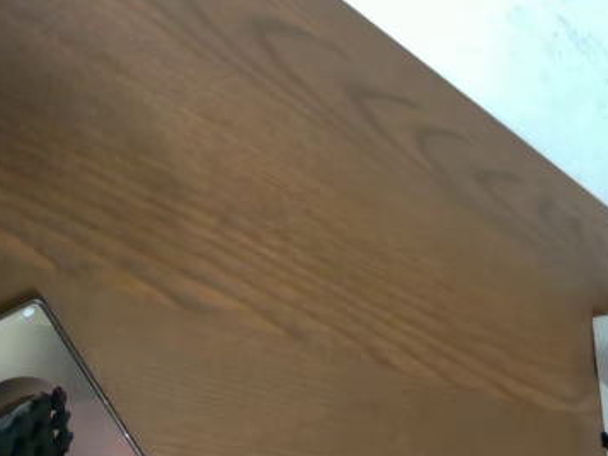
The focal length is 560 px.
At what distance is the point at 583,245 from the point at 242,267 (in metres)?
0.582

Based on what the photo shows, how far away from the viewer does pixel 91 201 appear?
346 mm

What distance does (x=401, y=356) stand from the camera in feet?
1.553

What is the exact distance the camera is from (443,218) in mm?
570

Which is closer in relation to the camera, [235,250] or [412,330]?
[235,250]

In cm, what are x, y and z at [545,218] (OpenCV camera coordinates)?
(32.5, -1.3, 71.9)

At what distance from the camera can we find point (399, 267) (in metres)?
0.503

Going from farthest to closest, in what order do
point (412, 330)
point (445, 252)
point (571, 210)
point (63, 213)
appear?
point (571, 210), point (445, 252), point (412, 330), point (63, 213)

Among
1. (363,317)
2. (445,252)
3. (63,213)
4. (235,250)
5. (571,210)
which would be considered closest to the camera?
(63,213)

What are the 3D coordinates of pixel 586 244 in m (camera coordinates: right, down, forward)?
(0.417, 0.024, 0.781)

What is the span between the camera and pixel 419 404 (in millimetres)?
472

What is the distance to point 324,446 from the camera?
0.399 metres

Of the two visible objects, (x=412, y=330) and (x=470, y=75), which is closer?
(x=412, y=330)

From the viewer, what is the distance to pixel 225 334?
0.377 metres

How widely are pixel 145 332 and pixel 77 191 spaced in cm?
9.4

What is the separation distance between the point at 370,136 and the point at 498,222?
211mm

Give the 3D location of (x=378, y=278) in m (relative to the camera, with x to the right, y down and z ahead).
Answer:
(0.066, 0.044, 0.483)

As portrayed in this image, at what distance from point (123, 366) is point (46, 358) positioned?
0.045 meters

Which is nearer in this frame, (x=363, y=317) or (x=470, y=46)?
(x=363, y=317)

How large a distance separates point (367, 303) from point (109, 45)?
274mm

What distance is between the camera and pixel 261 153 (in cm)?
44.0

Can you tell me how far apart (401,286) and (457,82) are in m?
0.296

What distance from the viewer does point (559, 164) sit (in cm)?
78.4
